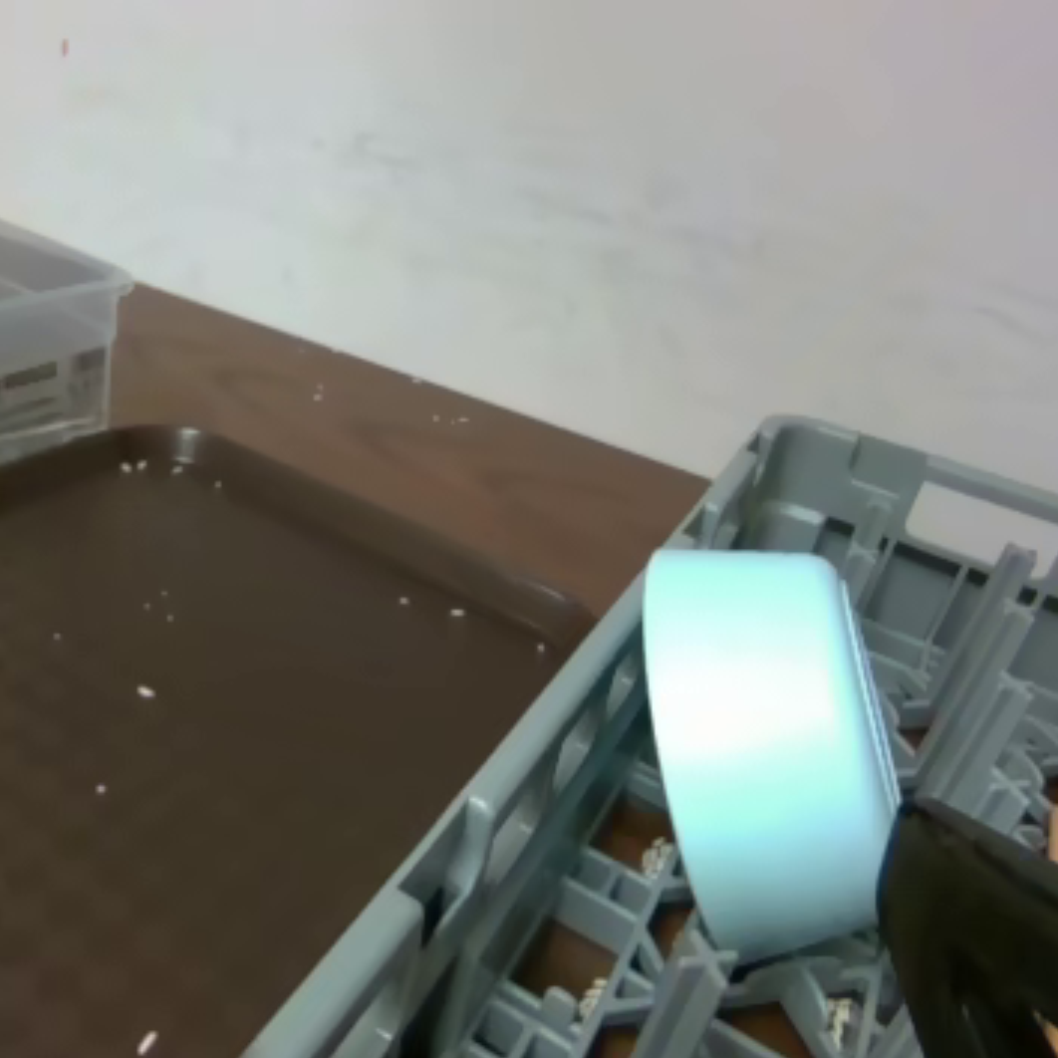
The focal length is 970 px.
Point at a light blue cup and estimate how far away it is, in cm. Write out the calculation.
Pixel: (766, 706)
Endpoints: (731, 555), (814, 941)
Size in the image = sqrt((814 - 731)^2 + (941 - 555)^2) = 395 px
Real size: about 9.9 cm
Depth = focal length * real size / size in the image = 970 * 9.9 / 395 = 24.3 cm
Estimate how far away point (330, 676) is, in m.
0.39
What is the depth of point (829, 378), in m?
0.56
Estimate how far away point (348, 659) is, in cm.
40.3
